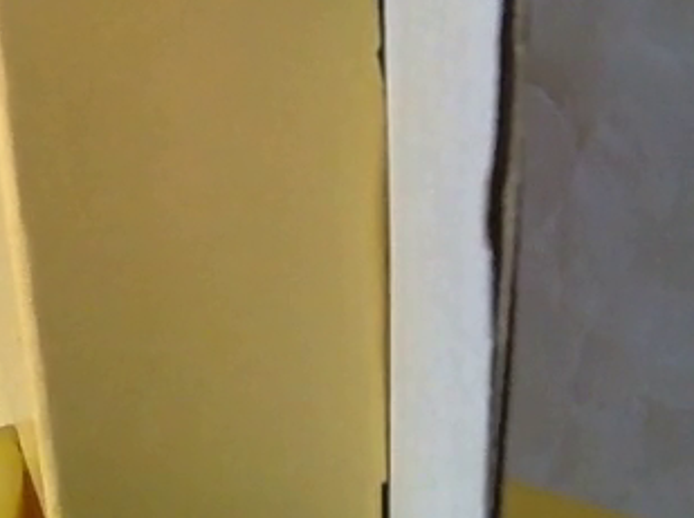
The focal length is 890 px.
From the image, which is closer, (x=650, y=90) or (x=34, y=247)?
(x=34, y=247)

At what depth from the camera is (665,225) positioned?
0.254 metres

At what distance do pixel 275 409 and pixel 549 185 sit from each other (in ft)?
0.599

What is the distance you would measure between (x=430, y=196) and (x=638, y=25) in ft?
0.664

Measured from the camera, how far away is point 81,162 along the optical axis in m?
0.059

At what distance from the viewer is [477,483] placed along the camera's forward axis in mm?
59

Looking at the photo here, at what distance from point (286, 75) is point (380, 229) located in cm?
1.4

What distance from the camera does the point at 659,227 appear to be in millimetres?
253

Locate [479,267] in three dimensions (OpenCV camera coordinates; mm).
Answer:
(8, 0, 54)

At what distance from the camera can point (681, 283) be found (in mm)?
259

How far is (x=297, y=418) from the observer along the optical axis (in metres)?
0.067

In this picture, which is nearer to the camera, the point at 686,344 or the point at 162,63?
the point at 162,63

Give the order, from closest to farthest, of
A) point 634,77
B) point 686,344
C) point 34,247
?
point 34,247
point 634,77
point 686,344

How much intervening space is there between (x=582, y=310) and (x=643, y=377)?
28 millimetres

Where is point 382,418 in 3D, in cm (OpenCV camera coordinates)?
(0.2, 1.2, 7.0)

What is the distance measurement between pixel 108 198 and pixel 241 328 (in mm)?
13

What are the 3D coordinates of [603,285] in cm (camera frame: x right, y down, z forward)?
(6.7, 0.6, 24.9)

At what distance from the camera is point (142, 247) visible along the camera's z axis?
0.201 ft

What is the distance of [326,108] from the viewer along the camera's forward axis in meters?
0.063

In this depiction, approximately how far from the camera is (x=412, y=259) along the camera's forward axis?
63 mm

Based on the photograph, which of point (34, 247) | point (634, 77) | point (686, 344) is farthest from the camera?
point (686, 344)

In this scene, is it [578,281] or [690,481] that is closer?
[578,281]
